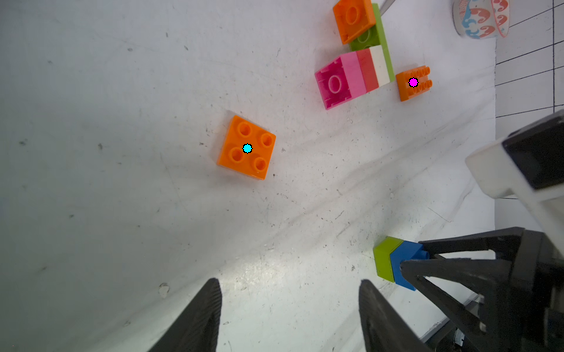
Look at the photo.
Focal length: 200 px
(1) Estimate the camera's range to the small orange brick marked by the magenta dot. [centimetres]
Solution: Approximately 24.8 cm.
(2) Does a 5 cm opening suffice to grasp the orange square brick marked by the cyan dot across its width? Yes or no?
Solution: Yes.
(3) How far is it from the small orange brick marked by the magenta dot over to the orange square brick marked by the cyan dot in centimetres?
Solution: Approximately 23.6 cm.
